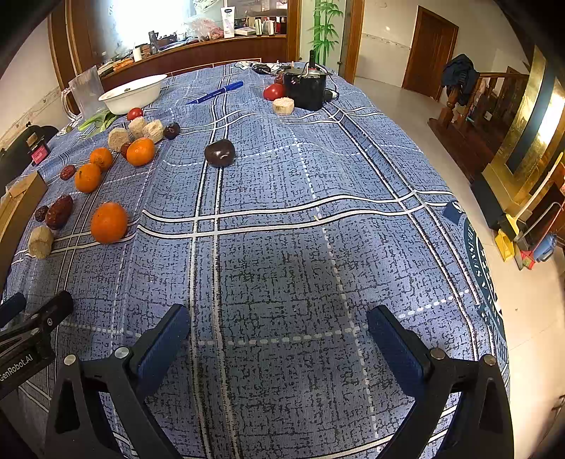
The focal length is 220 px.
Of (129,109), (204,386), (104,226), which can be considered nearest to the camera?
(204,386)

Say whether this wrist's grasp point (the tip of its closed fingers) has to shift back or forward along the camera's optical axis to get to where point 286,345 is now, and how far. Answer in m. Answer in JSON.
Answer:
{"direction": "back", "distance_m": 0.026}

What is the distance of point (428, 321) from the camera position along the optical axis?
91 mm

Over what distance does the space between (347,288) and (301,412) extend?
0.239ft

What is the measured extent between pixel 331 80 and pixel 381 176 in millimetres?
277

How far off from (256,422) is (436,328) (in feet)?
0.347

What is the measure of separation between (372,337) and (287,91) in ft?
0.957

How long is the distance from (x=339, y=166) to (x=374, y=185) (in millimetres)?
34

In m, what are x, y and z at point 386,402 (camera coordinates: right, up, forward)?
(0.057, -0.084, 0.081)

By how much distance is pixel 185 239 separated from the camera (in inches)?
5.52

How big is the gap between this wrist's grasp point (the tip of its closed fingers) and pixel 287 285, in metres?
0.015

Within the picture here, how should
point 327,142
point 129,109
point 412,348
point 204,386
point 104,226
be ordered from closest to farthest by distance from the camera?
1. point 412,348
2. point 204,386
3. point 104,226
4. point 327,142
5. point 129,109

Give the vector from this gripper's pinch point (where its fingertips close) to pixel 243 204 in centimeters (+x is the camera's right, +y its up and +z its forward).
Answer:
(-2.7, 6.4, 2.5)

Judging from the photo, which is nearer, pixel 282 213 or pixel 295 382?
pixel 295 382

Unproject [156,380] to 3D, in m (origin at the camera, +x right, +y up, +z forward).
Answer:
(-0.047, -0.053, 0.062)

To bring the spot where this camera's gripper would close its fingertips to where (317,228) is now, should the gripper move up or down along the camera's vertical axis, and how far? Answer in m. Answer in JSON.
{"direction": "up", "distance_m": 0.046}

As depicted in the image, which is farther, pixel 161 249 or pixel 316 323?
pixel 161 249

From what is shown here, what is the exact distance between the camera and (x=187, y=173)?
18.0cm

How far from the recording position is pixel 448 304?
0.093 metres

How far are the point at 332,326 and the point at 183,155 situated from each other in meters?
0.207

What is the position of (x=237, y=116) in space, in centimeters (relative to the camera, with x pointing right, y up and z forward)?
(-4.9, 14.8, 22.0)

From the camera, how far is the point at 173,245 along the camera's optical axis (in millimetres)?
137

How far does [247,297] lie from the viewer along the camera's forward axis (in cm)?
11.8

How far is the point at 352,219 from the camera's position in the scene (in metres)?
0.137

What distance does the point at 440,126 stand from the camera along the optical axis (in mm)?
1899

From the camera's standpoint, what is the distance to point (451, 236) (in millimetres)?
118

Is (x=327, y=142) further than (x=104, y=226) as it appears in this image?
Yes
